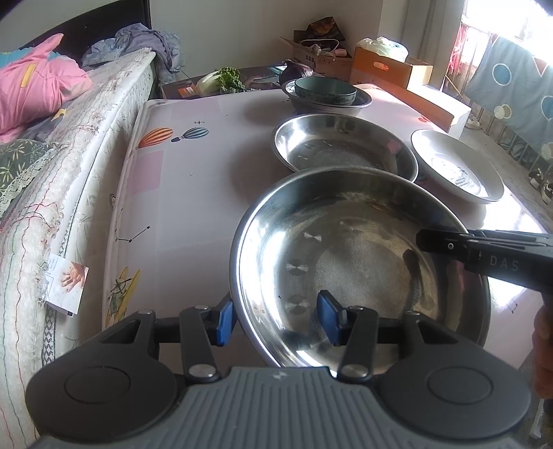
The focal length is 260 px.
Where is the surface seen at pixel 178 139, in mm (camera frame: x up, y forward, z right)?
(156, 374, -162)

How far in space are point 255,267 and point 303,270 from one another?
0.114ft

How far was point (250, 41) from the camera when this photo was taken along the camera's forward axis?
4.696 ft

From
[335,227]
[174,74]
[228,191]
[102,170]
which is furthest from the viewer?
[174,74]

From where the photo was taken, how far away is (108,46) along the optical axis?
0.88m

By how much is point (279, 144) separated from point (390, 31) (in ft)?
5.05

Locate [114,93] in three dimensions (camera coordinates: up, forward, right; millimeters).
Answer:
(358, 475, -412)

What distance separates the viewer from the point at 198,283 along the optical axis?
218 millimetres

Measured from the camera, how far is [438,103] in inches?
32.91

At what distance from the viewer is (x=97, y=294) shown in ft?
0.98

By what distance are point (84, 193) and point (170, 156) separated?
168 mm

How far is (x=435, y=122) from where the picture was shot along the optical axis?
0.85 meters

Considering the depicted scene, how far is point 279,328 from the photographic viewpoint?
0.490 ft

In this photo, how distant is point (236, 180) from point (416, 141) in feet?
0.93

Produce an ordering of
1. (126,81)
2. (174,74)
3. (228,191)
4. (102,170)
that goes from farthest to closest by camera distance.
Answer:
(174,74) > (126,81) > (102,170) > (228,191)

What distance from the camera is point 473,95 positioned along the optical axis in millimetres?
1605

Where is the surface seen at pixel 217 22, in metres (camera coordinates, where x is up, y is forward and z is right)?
(1.432, 1.252, -0.410)

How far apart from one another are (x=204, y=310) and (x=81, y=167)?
0.36 m

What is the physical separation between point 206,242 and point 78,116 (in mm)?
433

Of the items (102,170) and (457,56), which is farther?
(457,56)

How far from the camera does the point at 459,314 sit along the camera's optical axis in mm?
147

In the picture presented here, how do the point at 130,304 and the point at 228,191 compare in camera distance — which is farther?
the point at 228,191
